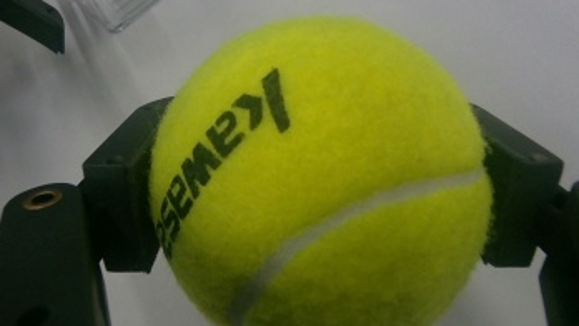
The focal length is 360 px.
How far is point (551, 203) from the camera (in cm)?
7.3
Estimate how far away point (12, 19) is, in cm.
19.0
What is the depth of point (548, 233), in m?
0.072
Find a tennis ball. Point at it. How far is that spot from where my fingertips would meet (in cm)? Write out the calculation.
Where the fingertips would meet: at (307, 155), depth ≈ 11.2 cm
Tennis ball: at (320, 183), depth ≈ 5.4 cm
Ahead = object depth − fingertip depth = 5.4 − 11.2 = -5.8 cm
Right of the fingertips ≈ -0.3 cm
Down from the fingertips ≈ 0.0 cm
Distance = √(ahead² + right² + down²) = √((-5.8)² + (-0.3)² + 0.0²) = 5.8 cm
